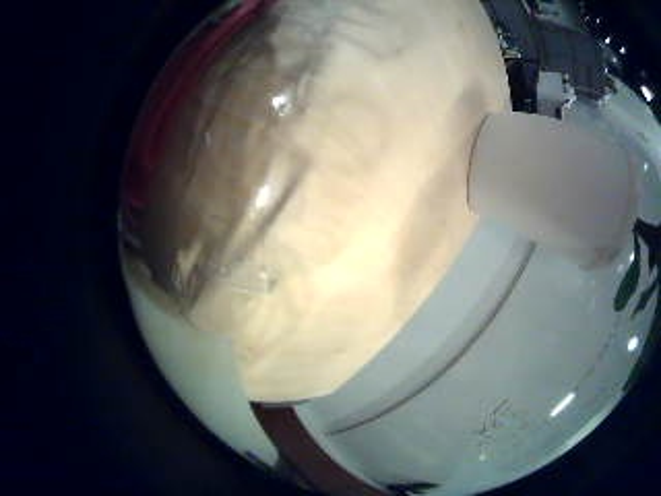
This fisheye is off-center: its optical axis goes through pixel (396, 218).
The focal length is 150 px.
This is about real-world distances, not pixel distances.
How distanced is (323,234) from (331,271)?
0.110 feet

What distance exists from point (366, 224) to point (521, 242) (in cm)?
74.7

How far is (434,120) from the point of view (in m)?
0.11

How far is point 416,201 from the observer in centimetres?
13.8

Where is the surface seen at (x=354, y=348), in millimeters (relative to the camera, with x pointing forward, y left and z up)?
(183, 63, -192)

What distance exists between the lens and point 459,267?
66.7 centimetres

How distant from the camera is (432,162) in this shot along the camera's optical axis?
131mm

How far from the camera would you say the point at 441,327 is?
1.930ft

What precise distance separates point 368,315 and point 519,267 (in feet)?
2.22

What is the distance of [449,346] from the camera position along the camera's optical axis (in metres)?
0.53

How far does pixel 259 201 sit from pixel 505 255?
780 millimetres

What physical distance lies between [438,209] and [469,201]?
2.80 inches

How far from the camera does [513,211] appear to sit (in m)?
0.15

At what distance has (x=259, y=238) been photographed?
6.6 centimetres

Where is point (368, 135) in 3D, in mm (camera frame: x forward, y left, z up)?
(85, 17, 50)

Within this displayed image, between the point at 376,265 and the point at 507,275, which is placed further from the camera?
the point at 507,275

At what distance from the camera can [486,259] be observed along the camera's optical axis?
0.62 meters

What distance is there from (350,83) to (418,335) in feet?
2.76

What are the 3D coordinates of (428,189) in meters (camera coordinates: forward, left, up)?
(0.142, -0.030, 0.028)

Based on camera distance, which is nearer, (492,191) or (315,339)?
(315,339)

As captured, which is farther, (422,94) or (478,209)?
(478,209)

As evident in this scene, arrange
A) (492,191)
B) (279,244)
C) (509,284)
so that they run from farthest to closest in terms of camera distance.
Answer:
(509,284)
(492,191)
(279,244)

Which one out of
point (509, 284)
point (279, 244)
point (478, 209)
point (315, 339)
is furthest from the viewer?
point (509, 284)
